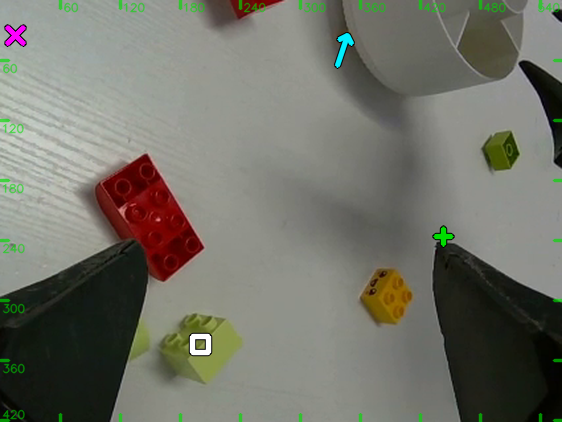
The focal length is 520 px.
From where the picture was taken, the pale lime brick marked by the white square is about 284 mm away.
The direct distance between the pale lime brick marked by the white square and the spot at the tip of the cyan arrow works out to 263 mm.
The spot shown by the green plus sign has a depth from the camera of 492 mm.
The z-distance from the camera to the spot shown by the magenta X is 260 mm.
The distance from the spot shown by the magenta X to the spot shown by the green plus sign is 387 mm.
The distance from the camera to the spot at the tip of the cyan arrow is 407 mm.
